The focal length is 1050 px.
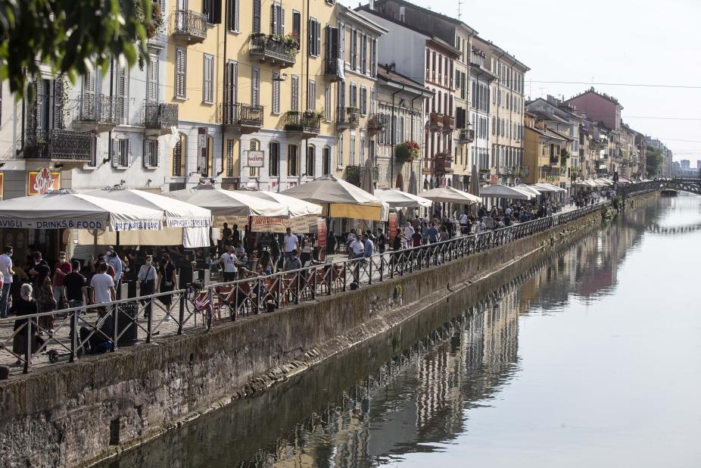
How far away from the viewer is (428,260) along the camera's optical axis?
34.3 metres

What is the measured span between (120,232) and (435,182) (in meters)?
46.2

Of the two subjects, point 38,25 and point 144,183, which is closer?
point 38,25

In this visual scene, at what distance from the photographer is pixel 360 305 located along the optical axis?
85.8ft

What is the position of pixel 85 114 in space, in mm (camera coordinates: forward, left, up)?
(26820, 6802, 3057)

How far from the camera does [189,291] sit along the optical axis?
19548 millimetres

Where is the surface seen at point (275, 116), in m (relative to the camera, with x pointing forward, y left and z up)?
(39.97, 2.88, 4.50)

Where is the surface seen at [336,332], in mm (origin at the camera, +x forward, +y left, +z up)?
(24311, 325, -2296)

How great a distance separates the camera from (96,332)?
14.5 m

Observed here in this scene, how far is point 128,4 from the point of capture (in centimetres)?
672

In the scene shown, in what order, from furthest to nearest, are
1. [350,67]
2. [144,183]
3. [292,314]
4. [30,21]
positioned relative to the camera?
[350,67]
[144,183]
[292,314]
[30,21]

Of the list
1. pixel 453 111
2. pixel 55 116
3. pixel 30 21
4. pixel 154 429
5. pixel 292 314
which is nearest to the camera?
pixel 30 21

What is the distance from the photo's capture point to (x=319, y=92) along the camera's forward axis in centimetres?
4497

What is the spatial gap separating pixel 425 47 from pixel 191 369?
5014 cm

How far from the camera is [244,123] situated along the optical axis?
117ft

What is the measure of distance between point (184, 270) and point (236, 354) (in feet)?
10.2

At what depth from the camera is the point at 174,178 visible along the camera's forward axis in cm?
3232

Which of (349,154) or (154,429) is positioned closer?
(154,429)

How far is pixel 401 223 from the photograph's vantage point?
53.1 m

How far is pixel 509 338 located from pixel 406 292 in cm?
337

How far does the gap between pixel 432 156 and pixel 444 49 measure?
24.2ft

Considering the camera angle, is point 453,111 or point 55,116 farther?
point 453,111

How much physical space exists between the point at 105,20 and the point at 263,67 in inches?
1294
